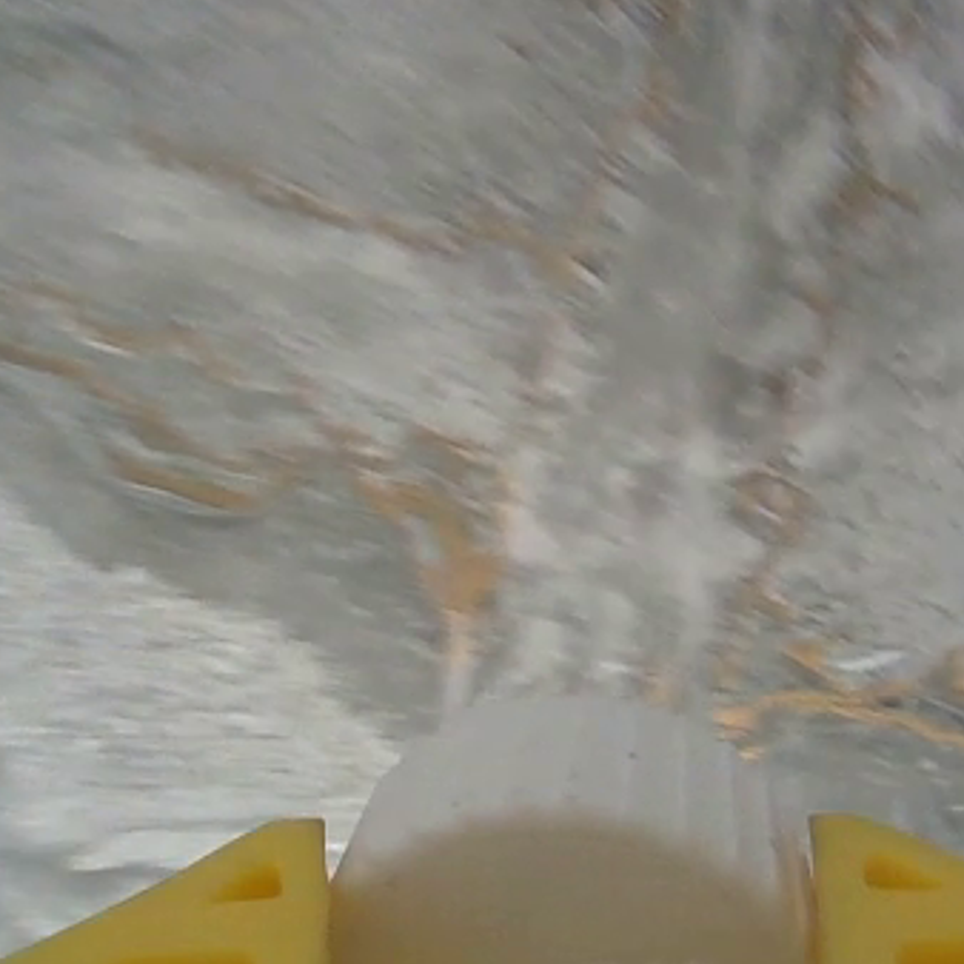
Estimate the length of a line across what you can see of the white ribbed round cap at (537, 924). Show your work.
Actual size ≈ 3.3 cm
Edges: (332, 924), (811, 924)
Size in the image = 811 − 332 = 479 px
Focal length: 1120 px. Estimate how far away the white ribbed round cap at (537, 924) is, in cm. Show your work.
Depth = focal length × actual size / size in the image = 1120 × 3.3 / 479 = 7.7 cm
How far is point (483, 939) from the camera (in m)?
0.077
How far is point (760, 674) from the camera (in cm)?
17.0
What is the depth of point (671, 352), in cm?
16.6
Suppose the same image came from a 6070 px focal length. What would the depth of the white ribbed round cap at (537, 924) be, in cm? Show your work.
Depth = focal length × actual size / size in the image = 6070 × 3.3 / 479 = 41.8 cm
